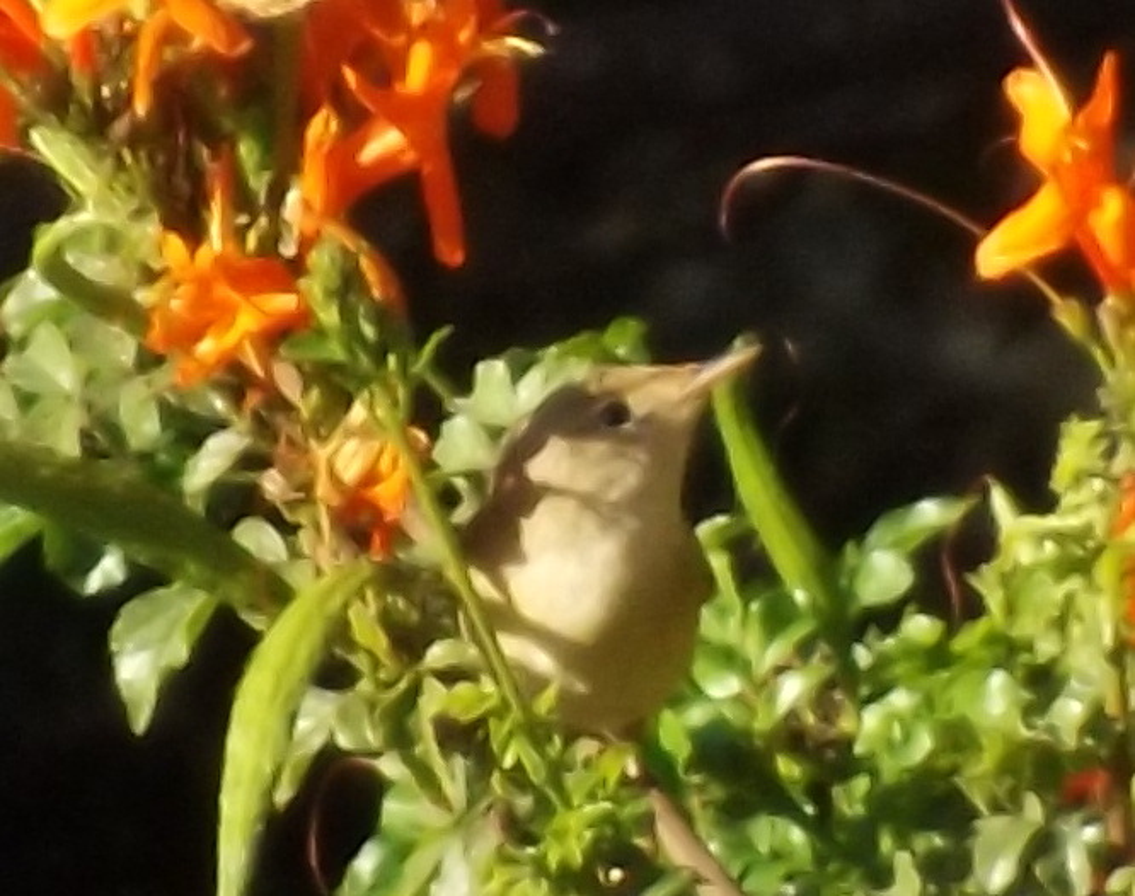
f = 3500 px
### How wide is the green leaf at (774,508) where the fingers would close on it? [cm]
1.0

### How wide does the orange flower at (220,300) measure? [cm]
3.3

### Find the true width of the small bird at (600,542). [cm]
4.4

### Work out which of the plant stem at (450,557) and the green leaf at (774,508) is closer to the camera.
plant stem

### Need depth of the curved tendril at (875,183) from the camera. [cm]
68.8

